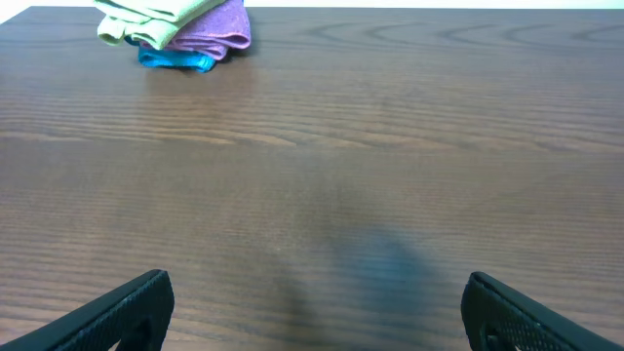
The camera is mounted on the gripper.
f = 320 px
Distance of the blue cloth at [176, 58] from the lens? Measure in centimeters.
39.8
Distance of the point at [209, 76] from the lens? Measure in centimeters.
40.3
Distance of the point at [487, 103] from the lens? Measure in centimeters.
35.9
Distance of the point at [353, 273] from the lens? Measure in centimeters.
22.7
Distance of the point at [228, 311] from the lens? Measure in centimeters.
21.0
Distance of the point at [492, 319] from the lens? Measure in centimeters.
8.0
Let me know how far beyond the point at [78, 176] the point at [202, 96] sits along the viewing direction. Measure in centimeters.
8.4
